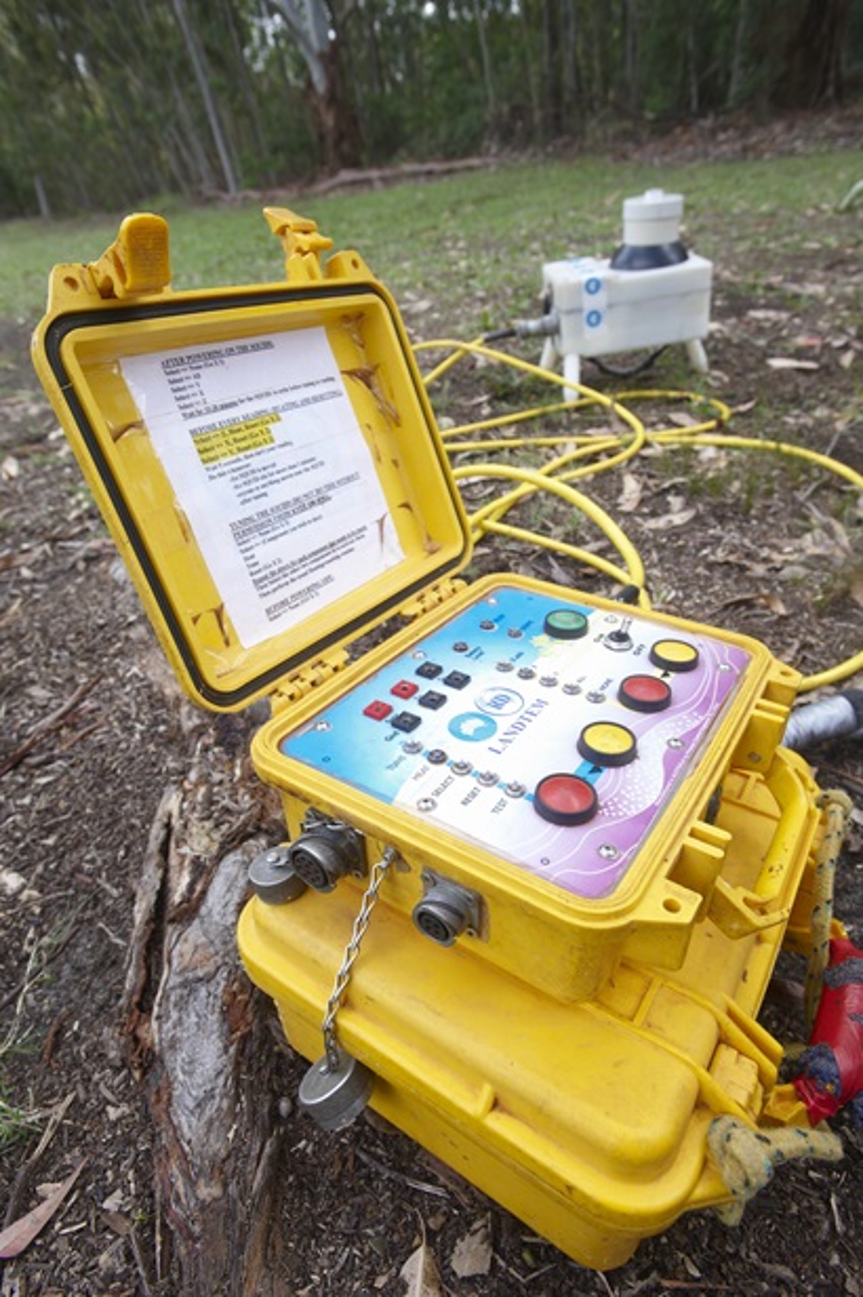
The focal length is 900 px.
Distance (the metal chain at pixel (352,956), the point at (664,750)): 17.5 cm
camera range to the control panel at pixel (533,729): 44.8 cm
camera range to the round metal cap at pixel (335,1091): 40.2 cm
